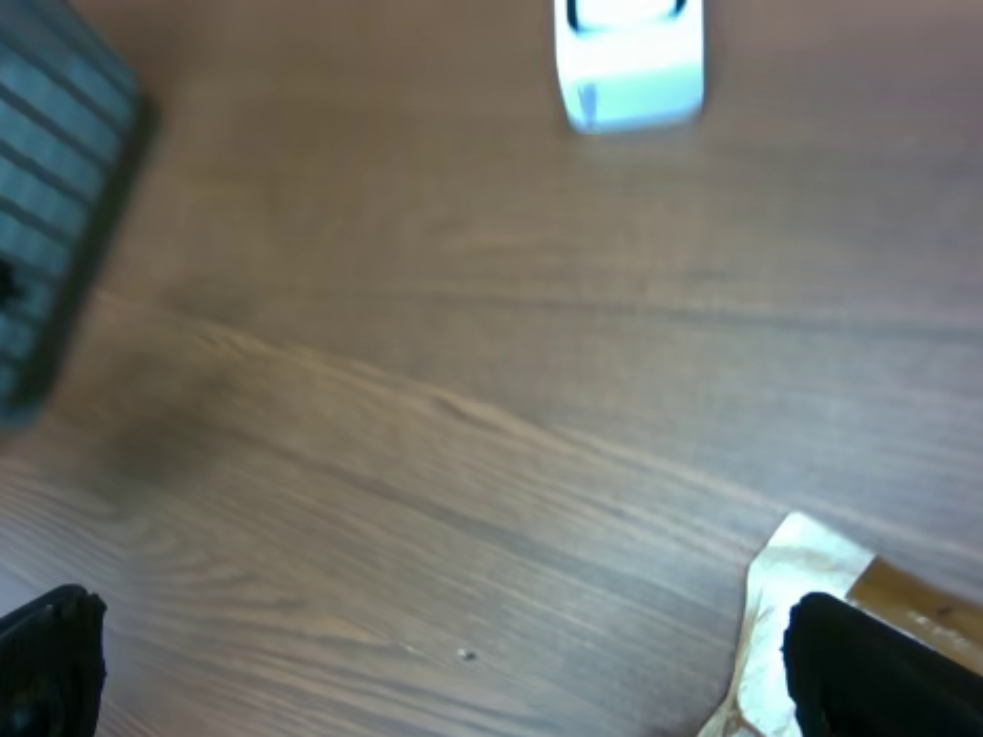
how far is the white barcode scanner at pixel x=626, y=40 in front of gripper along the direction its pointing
~38.1 cm
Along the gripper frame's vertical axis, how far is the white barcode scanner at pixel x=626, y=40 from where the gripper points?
up by 8.5 cm
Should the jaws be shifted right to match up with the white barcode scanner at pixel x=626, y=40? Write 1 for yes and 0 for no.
1
